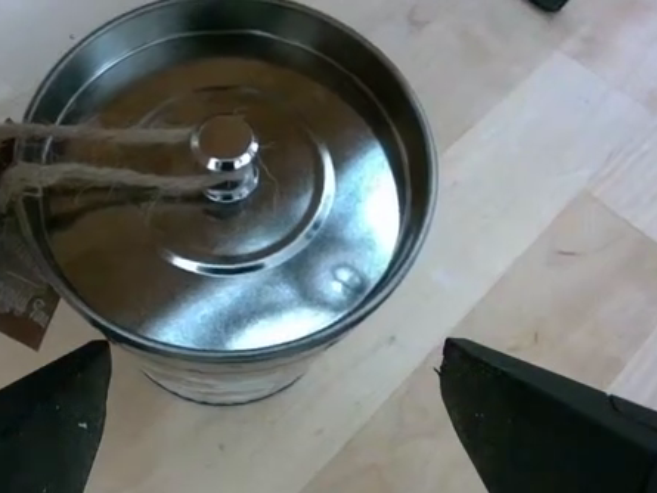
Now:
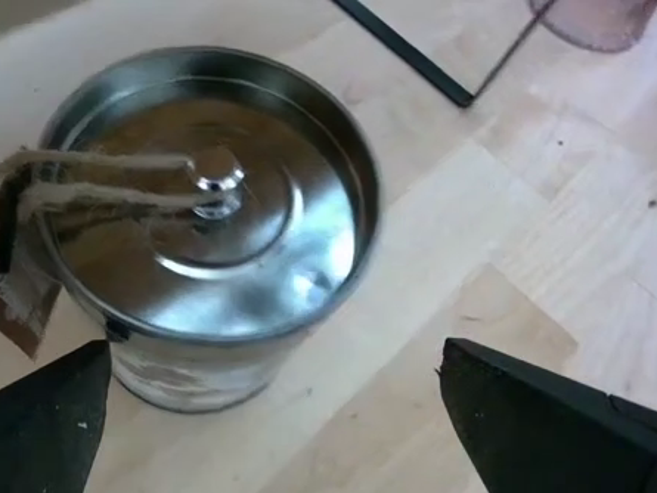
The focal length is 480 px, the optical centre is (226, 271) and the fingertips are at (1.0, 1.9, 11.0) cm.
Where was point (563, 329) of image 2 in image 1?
out of view
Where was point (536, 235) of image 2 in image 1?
[641, 153]
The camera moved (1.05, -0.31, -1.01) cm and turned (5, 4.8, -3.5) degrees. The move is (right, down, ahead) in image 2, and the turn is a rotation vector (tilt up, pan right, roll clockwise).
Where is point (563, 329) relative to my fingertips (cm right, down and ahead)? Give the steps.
Match in image 1: out of view, so can't triangulate
Depth ≈ 19.5 cm
Right of the camera ≈ 13.9 cm
Down from the camera ≈ 2.4 cm
From the fingertips = (right, down, depth) - fingertips = (13.9, 2.4, 19.5) - (1.0, 1.9, 11.0) = (12.9, 0.5, 8.5) cm
If I closed now, would that point be between the fingertips? no
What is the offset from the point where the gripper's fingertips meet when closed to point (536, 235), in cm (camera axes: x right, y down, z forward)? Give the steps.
Match in image 1: (641, 153)
Lens distortion: small
With the camera's turn undone = (641, 153) rotated by (-5, -4.8, 3.5) degrees = (575, 225)
Disparity in x = 575 - 536 = 39 px
Pixels from centre = 575 - 226 = 349 px
Depth = (focal length · move right - pixels from centre · move ahead) / disparity = (480 · 1.05 - 349 · (-1.01)) / 39 = (504 - (-352.49)) / 39 = 856.49 / 39 = 22.0 cm
Right of the camera ≈ 14.4 cm
Down from the camera ≈ -1.7 cm
From the fingertips = (right, down, depth) - fingertips = (14.4, -1.7, 22.0) - (1.0, 1.9, 11.0) = (13.4, -3.6, 11.0) cm
If I closed now, would that point be between the fingertips? no
